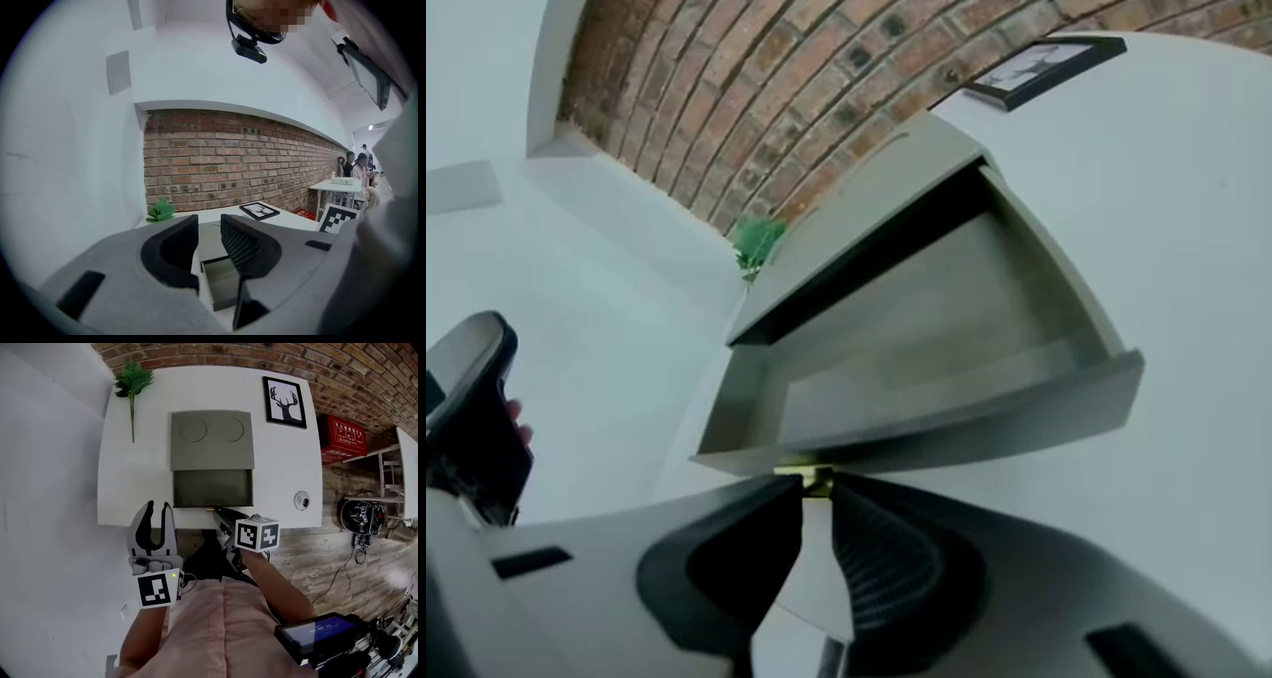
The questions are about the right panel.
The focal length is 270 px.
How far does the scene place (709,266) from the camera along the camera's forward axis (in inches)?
22.80

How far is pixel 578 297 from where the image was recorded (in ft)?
1.397

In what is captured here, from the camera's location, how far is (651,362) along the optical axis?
0.514m

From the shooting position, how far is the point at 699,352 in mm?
597

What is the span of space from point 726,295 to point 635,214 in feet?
0.981

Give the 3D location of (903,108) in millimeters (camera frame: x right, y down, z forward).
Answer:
(105, -399, 379)

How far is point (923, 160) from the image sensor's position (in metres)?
0.143

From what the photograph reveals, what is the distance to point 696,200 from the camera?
542 mm

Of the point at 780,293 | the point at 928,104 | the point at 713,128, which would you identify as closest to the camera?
the point at 780,293

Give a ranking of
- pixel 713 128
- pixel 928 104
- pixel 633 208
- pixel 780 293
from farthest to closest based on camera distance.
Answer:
pixel 633 208 → pixel 713 128 → pixel 928 104 → pixel 780 293

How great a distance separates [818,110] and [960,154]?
0.426 m

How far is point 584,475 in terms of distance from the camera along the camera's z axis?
33.3 centimetres

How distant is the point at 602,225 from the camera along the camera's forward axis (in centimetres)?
40.5

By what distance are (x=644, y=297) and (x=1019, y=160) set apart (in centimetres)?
71.8

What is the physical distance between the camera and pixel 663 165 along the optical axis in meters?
0.468

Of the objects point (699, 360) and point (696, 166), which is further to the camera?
point (699, 360)

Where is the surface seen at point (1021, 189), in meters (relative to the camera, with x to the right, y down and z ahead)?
(0.108, -0.091, 0.139)

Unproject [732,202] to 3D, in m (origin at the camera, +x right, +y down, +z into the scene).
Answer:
(-0.266, -0.324, 0.545)

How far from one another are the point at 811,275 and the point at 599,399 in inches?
22.67

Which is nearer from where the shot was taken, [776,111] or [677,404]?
[776,111]

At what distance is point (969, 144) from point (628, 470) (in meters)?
0.696

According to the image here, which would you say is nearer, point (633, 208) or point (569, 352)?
point (569, 352)

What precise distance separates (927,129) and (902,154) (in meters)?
0.029
